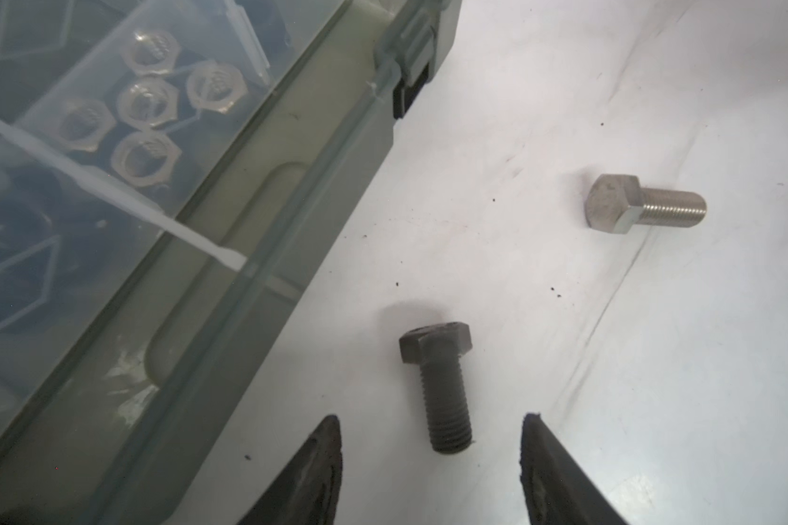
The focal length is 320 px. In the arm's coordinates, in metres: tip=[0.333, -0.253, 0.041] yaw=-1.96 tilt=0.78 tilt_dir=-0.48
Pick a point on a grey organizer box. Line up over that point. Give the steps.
Grey organizer box: at (92, 463)
Where the gripper would land: (425, 425)
Gap right in the picture ≈ -0.115 m
Gap up in the picture ≈ -0.010 m
Picture right, in the arm's axes = (cos(yaw), sin(yaw)) = (cos(-1.96), sin(-1.96)) = (-0.379, -0.925)
Picture up, in the arm's axes = (-sin(yaw), cos(yaw)) = (0.925, -0.379)
Move = gap right * picture right + gap up * picture up = -0.115 * (-0.379, -0.925) + (-0.010) * (0.925, -0.379) = (0.034, 0.110) m
New position = tip + move = (0.333, -0.253) + (0.034, 0.110) = (0.367, -0.143) m
Distance to move = sqrt(0.034^2 + 0.110^2) = 0.115 m
Lined up before the move (within 0.02 m)? 0.115 >= 0.02, so no
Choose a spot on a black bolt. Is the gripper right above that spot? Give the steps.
Black bolt: at (432, 347)
Where the gripper would land: (425, 425)
Gap right in the picture ≈ 0.002 m
Gap up in the picture ≈ 0.025 m
Picture right, in the arm's axes = (cos(yaw), sin(yaw)) = (cos(-1.96), sin(-1.96)) = (-0.379, -0.925)
Picture up, in the arm's axes = (-sin(yaw), cos(yaw)) = (0.925, -0.379)
Move = gap right * picture right + gap up * picture up = 0.002 * (-0.379, -0.925) + 0.025 * (0.925, -0.379) = (0.022, -0.011) m
New position = tip + move = (0.333, -0.253) + (0.022, -0.011) = (0.355, -0.264) m
Distance to move = sqrt(0.022^2 + (-0.011)^2) = 0.025 m
Lined up (within 0.02 m)? 0.025 >= 0.02, so no
